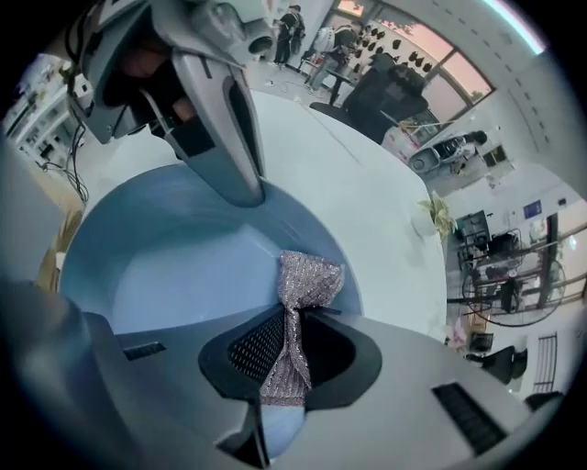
[request] Quick one: depth of the point at (415, 281) (cm)? Reply in plain English.
[reply] That's 19.2 cm.
[request] Can you tell how far the point at (224, 220) is from the camera (cm)? Reply in plain English.
[reply] 11.1 cm, roughly.
[request] I need the depth offset of the point at (217, 252) relative to the point at (230, 142), please. Give it in cm. Reply in plain English.
[reply] Looks like 4.7 cm.
[request] From the camera's viewpoint, is the point at (360, 152) closer in than the point at (181, 252)?
[reply] Nope.
[request] At what distance from the camera does the point at (271, 166) appear (cm)? Reply in plain English.
[reply] Depth: 14.9 cm.
